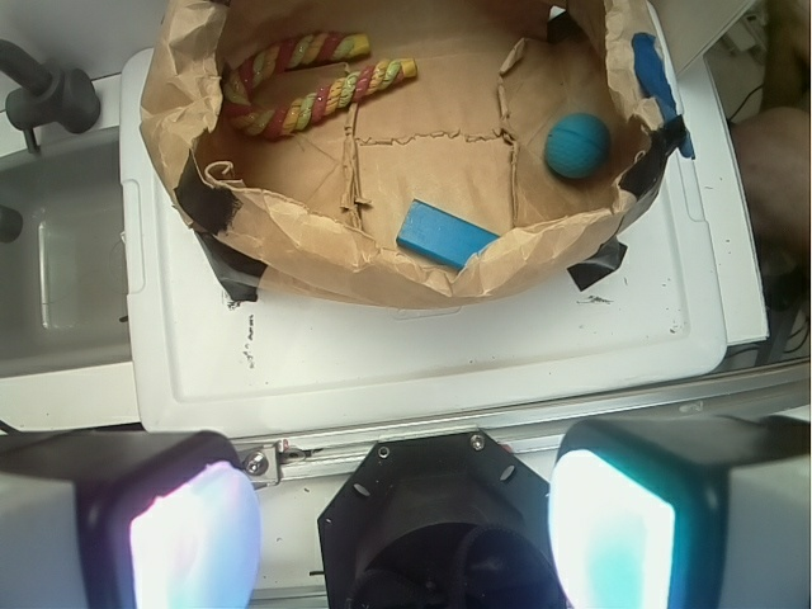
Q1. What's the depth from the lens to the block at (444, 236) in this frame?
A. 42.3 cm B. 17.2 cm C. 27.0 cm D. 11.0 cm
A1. C

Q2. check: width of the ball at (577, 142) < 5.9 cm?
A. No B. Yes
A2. B

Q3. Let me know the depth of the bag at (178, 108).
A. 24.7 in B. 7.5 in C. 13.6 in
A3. B

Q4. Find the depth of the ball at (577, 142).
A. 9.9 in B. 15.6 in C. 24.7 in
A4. A

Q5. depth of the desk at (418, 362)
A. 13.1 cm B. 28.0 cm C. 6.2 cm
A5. B

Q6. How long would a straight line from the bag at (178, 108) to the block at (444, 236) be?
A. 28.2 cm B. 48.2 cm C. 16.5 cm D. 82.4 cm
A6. C

